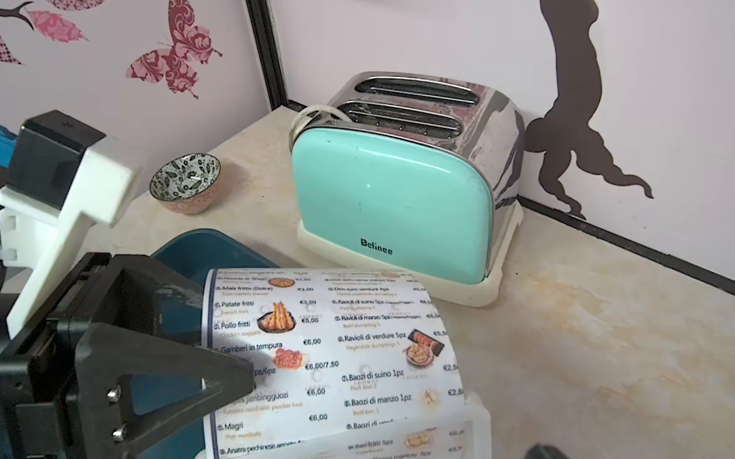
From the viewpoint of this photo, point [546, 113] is 0.615 metres away.
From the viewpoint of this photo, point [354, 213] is 0.525 metres away.
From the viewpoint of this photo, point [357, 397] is 0.234 metres away.
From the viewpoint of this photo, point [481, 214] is 0.450 metres away.
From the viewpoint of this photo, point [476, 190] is 0.436 metres away.
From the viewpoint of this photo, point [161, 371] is 0.197 metres away.
